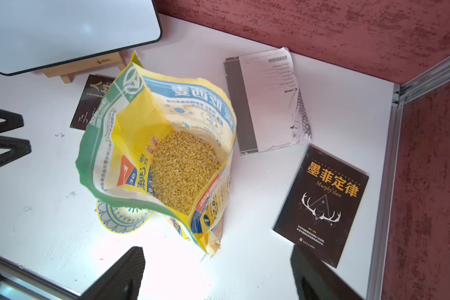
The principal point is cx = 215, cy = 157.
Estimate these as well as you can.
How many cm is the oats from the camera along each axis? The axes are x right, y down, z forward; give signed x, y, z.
(-5.8, 2.6, 33.8)
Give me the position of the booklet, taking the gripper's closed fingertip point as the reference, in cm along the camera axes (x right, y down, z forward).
(12.6, -18.1, 36.7)
